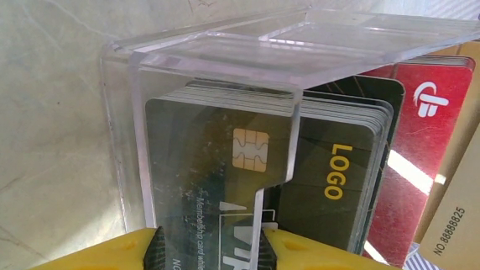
Prompt: Straight-line check: does the red card @ (421, 136) lie more than 10 cm from the fingertips? True or false?
Response: False.

Prompt: Relative to the red card @ (421, 136), tell me if the black chip card @ (195, 161) is right or left in the image.
Response: Left.

Prompt: If the gripper has to get closer to the black chip card @ (195, 161), which way should it move vertically in the image, down or up?
Response: Up.

